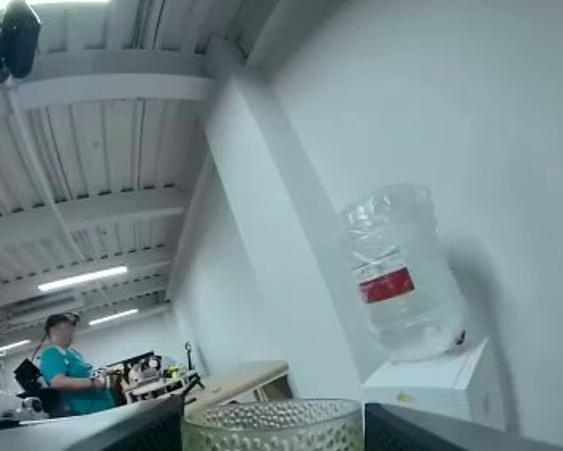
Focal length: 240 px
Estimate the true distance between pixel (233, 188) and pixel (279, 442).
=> I'd say 1.51 metres.
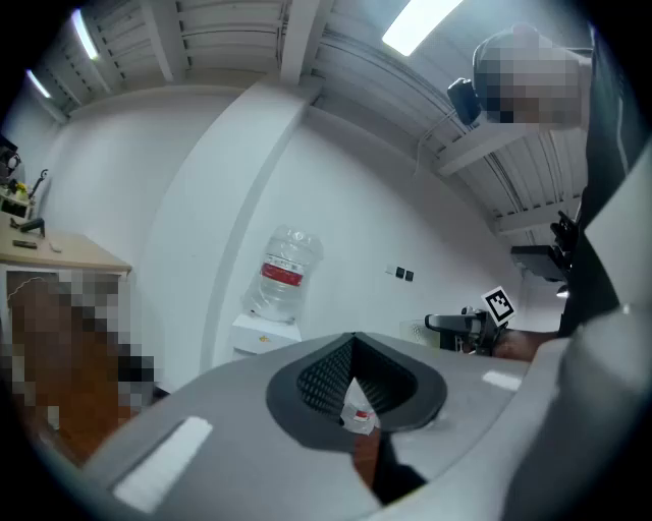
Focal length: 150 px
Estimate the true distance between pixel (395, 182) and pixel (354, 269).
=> I'd say 1.01 metres.
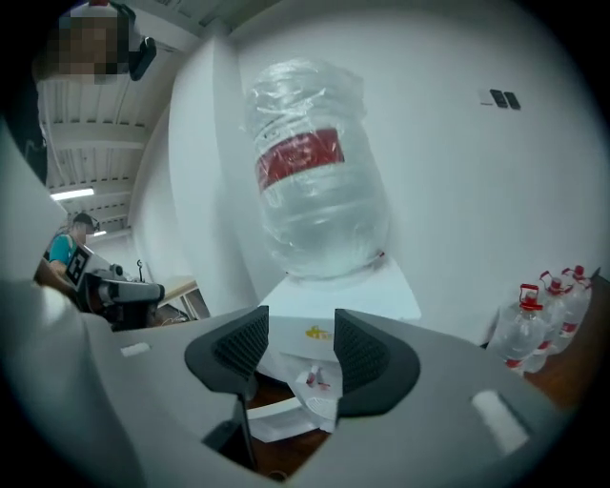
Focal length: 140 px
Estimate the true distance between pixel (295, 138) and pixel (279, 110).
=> I'd say 0.07 metres.
